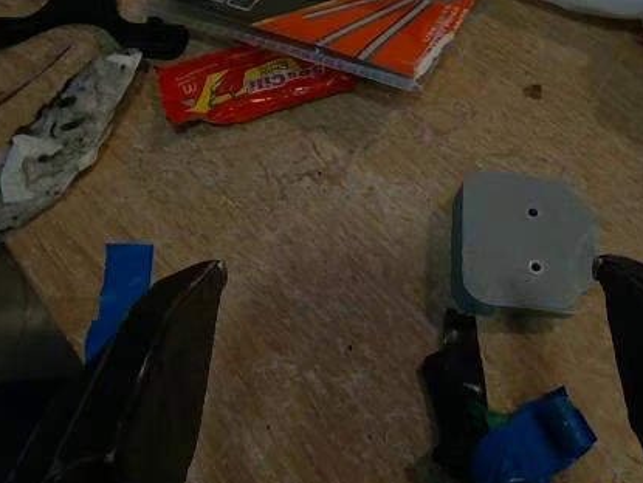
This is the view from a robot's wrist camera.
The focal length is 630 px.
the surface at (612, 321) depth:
10.2 cm
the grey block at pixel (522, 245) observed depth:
18.5 cm
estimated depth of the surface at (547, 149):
21.4 cm
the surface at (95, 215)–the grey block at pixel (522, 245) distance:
14.2 cm
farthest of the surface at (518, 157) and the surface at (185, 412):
the surface at (518, 157)
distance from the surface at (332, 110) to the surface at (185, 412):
16.0 cm
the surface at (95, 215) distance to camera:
22.2 cm
